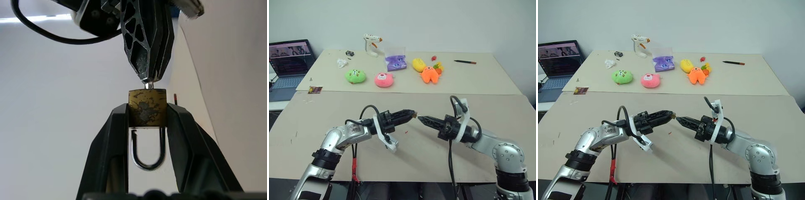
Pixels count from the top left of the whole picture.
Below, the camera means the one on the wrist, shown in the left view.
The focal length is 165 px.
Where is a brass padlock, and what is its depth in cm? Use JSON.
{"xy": [146, 107], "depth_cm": 9.3}
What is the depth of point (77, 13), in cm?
16.0
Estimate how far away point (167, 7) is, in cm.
9.6
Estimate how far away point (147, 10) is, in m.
0.093
